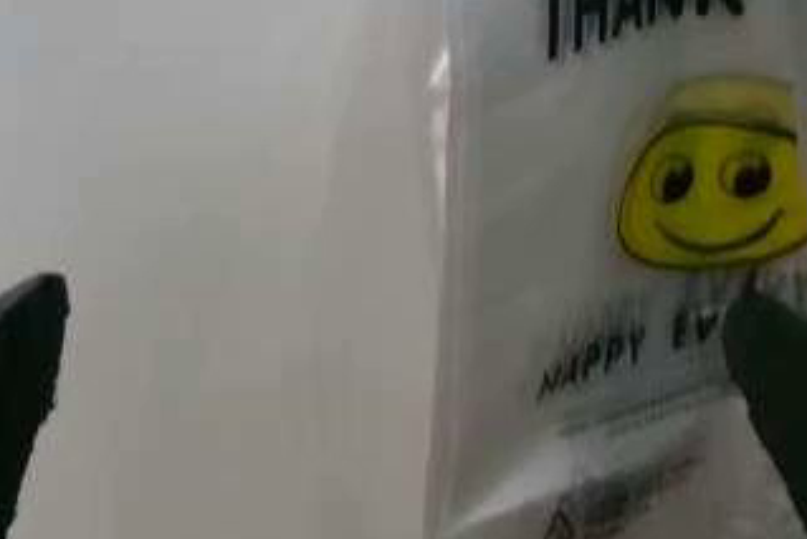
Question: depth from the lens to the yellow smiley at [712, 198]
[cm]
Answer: The yellow smiley at [712, 198] sits about 42.4 centimeters away.

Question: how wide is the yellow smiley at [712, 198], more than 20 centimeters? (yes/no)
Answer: no

